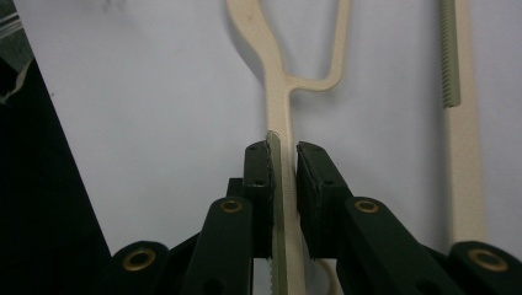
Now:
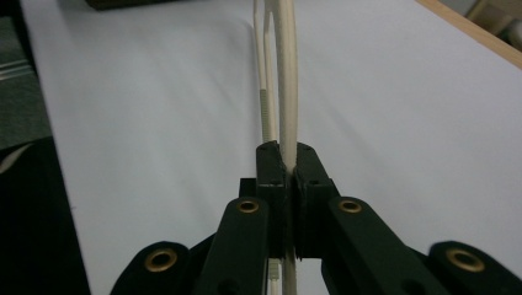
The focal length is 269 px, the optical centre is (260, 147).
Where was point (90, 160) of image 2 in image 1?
[63, 40]
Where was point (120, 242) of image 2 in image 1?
[110, 127]
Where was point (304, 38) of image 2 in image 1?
out of view
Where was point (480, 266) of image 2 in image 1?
on the gripper
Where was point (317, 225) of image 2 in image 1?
on the gripper
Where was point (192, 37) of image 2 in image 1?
out of view
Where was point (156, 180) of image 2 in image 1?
[145, 51]
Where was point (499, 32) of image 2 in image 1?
out of view
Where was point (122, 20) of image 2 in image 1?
out of view
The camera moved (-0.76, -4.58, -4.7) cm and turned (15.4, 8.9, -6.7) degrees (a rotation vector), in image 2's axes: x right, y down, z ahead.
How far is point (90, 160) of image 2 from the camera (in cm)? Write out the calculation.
Match in image 1: (63, 40)
Lens distortion: small
Without the rotation = (63, 40) rotated by (-15.4, -8.9, 6.7) degrees = (22, 84)
Shift in y = 84 - 160 = -76 px
Pixels from centre = 84 - 147 = -63 px
Depth = (focal length * move down - pixels from centre * move ahead) / shift = (269 * (-4.58) - (-63) * (-4.7)) / (-76) = (-1232.02 - 296.1) / (-76) = -1528.12 / (-76) = 20.1 cm
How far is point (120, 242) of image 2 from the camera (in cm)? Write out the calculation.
Match in image 1: (110, 127)
Lens distortion: small
Without the rotation = (110, 127) rotated by (-15.4, -8.9, 6.7) degrees = (47, 179)
Shift in x = 47 - 120 = -73 px
Pixels from centre = 47 - 260 = -213 px
Depth = (focal length * move right - pixels from centre * move ahead) / shift = (269 * (-0.76) - (-213) * (-4.7)) / (-73) = (-204.44 - 1001.1) / (-73) = -1205.54 / (-73) = 16.5 cm
